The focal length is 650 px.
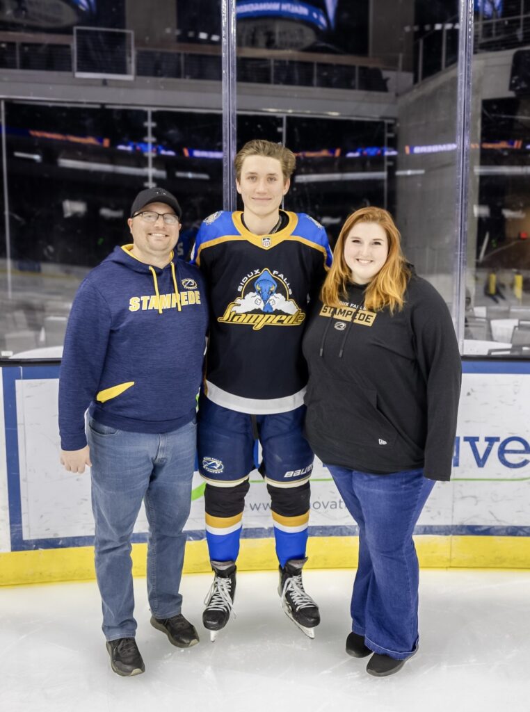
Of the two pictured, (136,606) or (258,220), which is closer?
(258,220)

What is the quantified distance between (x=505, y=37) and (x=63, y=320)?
6703 millimetres

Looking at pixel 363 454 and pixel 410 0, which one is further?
pixel 410 0

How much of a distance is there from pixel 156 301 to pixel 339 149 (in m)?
9.60

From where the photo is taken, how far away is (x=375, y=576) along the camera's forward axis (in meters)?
1.64

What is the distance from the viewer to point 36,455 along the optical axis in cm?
212

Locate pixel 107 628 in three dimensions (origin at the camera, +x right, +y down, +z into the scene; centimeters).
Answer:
(-41, 72, 171)

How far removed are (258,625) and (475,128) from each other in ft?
28.9

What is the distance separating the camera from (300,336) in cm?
173

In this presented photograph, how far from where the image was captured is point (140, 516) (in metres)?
2.24

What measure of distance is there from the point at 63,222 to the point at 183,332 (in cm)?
1070

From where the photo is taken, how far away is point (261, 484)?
7.44 feet

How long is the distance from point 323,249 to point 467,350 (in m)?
1.07

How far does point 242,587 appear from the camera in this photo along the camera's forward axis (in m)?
2.18

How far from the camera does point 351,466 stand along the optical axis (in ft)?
5.16

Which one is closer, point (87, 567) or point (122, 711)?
point (122, 711)

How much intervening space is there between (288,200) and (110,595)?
862cm

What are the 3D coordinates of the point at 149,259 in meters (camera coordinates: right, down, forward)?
(-0.28, -0.24, 1.58)

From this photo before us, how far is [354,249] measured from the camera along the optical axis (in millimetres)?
1522

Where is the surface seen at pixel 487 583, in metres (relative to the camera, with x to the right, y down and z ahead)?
(0.75, 0.77, 2.21)

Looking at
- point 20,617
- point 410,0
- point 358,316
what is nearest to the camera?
point 358,316

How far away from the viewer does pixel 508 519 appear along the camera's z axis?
230cm

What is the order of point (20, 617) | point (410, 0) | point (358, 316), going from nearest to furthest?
point (358, 316), point (20, 617), point (410, 0)
